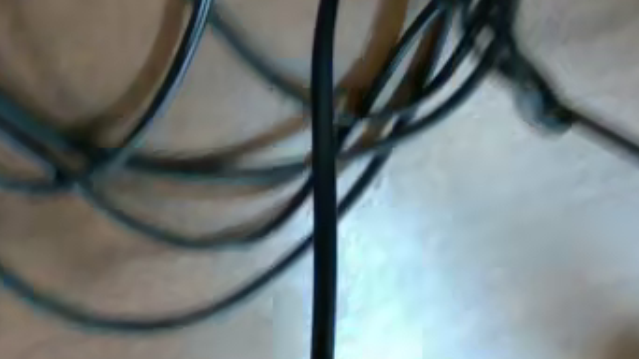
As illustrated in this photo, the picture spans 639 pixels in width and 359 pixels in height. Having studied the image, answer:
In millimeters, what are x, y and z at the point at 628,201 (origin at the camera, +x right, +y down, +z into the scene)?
(135, 9, 260)

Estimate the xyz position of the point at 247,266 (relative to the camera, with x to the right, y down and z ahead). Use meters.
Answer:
(-0.021, 0.025, 0.178)

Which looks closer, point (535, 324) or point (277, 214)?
point (277, 214)

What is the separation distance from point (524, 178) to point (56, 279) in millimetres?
156

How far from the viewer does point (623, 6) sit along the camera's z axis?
0.20m

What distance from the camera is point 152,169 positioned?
148mm

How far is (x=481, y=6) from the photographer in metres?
0.17

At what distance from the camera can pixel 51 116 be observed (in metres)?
0.13

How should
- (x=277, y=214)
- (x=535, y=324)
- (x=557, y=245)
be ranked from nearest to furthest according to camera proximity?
(x=277, y=214)
(x=557, y=245)
(x=535, y=324)

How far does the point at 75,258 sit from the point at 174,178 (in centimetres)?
3.1

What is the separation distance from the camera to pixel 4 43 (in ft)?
0.39

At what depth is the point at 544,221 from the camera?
238 mm

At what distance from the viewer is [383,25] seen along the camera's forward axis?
6.19 inches

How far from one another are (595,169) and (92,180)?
18.7 centimetres

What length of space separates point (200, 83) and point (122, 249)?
0.157 feet

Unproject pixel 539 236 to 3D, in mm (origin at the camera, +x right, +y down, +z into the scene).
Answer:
(88, 23, 242)

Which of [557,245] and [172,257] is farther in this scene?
[557,245]

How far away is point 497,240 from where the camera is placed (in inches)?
9.03

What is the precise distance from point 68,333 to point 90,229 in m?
0.03

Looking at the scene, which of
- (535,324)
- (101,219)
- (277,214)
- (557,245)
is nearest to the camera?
(101,219)

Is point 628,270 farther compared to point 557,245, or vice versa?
point 628,270

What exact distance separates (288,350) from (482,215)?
8.3 cm

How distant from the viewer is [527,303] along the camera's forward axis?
0.869 feet
